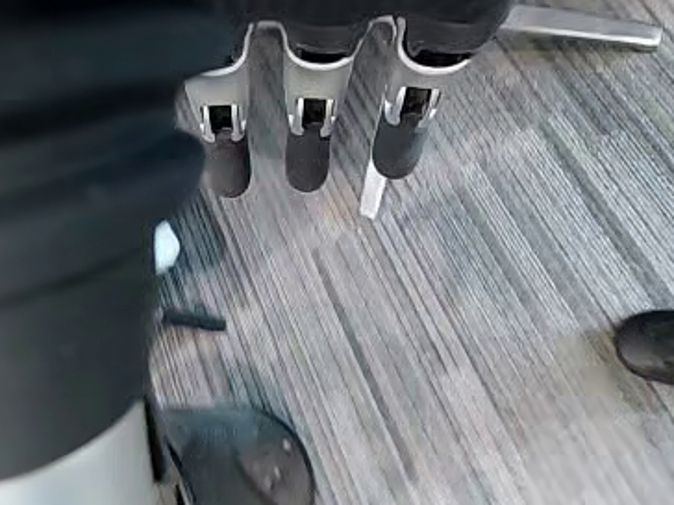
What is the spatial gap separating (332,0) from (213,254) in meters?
0.681

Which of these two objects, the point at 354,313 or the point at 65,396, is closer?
the point at 65,396

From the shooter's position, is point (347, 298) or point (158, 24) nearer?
point (158, 24)

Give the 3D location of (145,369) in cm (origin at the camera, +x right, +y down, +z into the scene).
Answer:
(-2.3, 1.4, 6.6)

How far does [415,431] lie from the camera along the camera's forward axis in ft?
1.978

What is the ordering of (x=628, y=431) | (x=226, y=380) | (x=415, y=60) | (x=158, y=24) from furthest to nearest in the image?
(x=226, y=380)
(x=628, y=431)
(x=415, y=60)
(x=158, y=24)

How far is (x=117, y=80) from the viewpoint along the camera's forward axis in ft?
0.157

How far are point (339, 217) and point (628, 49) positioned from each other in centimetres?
34.2

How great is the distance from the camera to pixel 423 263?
62.6cm

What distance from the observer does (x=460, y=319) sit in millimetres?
604

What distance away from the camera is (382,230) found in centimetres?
64.9

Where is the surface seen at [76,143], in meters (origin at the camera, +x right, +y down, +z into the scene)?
(-0.023, -0.010, 0.048)

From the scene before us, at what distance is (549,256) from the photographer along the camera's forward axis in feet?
1.922

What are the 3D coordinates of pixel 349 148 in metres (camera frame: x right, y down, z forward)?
(0.013, -0.126, 0.677)

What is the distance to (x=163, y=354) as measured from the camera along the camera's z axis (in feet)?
2.396

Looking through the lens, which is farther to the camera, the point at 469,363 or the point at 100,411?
the point at 469,363

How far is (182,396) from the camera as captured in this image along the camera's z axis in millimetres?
708

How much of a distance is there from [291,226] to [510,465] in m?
0.341

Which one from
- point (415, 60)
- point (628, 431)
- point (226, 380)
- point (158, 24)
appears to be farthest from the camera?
point (226, 380)

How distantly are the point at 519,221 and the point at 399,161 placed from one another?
0.470m

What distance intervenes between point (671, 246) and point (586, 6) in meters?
0.261

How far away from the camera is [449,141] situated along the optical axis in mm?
637

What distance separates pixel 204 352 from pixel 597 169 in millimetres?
490
